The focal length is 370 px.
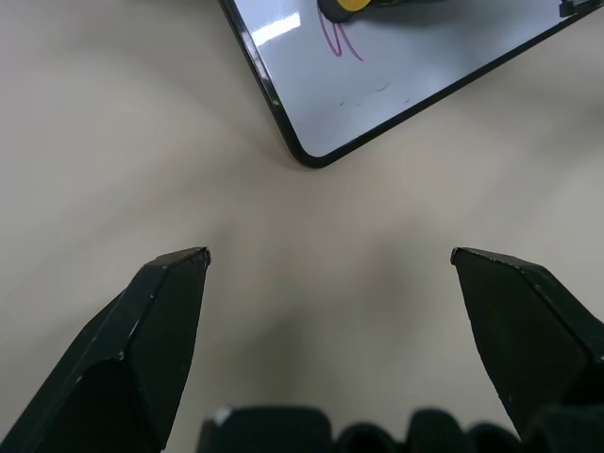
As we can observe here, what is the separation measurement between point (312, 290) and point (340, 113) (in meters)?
0.09

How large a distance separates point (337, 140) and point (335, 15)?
5.8 centimetres

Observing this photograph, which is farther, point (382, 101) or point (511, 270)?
point (382, 101)

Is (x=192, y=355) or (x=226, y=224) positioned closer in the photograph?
(x=192, y=355)

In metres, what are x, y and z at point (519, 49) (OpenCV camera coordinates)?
(0.139, -0.114, 0.234)

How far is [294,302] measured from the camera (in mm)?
142

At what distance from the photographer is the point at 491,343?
0.275 ft

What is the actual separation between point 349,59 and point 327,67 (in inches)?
0.52

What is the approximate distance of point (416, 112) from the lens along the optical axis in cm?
20.5

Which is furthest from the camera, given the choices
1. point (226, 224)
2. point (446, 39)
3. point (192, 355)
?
point (446, 39)

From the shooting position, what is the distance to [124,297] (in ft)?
0.22

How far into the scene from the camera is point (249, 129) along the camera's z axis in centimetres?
18.5

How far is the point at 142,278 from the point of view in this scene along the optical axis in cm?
7.2

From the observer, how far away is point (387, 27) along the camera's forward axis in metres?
0.19

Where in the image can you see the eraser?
[346,5]

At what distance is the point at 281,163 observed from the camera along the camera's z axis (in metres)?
0.18

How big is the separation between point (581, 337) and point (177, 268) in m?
0.08

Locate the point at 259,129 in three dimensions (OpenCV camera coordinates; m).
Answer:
(-0.022, -0.049, 0.186)
